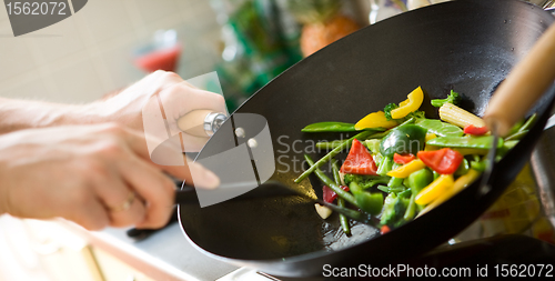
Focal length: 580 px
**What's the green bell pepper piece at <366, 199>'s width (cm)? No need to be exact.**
I'd estimate 2 cm.

